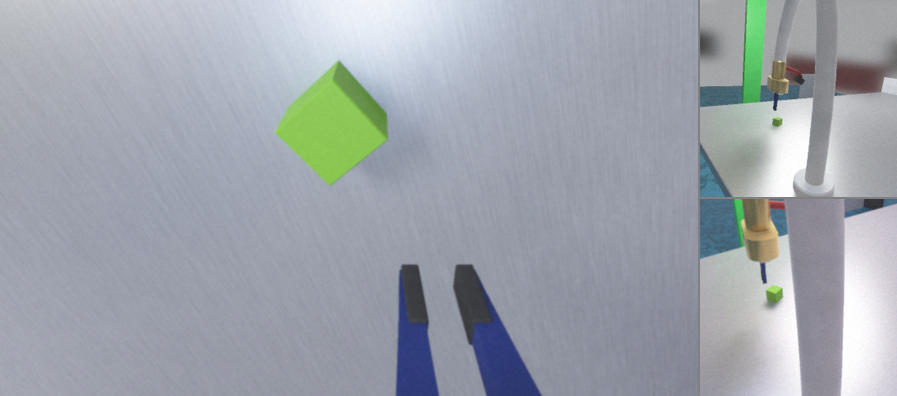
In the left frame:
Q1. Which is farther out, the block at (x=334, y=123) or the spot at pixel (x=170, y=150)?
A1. The spot at pixel (x=170, y=150)

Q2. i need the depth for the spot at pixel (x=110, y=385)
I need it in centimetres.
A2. 27.9cm

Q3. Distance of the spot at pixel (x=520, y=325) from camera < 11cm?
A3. No

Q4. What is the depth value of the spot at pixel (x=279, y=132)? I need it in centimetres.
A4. 15.9cm

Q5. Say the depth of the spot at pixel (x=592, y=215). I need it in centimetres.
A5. 20.1cm

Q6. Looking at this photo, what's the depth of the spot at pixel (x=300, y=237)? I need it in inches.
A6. 8.5in

